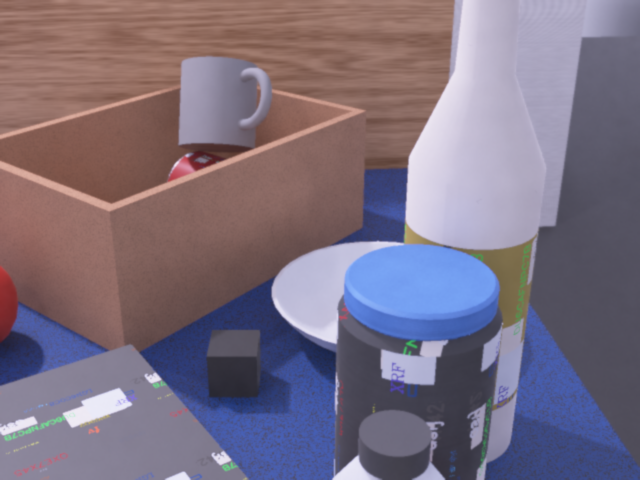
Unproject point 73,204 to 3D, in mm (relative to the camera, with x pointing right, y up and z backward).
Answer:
(-175, 25, -596)

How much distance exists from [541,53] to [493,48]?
2.055 m

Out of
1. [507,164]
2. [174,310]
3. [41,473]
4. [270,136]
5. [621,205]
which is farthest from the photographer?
[621,205]

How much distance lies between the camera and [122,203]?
58.3 centimetres

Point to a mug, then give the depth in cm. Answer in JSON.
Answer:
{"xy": [221, 104], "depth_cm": 74.9}

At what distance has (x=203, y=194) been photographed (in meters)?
0.640

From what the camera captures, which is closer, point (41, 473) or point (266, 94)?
point (41, 473)

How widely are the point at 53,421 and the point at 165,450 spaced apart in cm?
7.8

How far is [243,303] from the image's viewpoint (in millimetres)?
698

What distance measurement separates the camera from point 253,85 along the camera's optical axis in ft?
2.533

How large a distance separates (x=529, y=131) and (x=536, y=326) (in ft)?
0.855

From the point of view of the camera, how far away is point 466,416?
413 millimetres

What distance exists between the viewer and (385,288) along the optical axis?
40.8 cm

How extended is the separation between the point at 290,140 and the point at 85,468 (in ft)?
1.084

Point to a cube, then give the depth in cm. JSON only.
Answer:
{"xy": [234, 364], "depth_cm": 56.9}

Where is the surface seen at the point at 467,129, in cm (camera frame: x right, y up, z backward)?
(7.7, 5.8, -43.9)

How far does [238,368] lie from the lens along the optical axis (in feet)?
1.872

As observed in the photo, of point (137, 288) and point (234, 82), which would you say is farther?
point (234, 82)

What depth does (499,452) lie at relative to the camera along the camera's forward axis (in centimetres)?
52.6
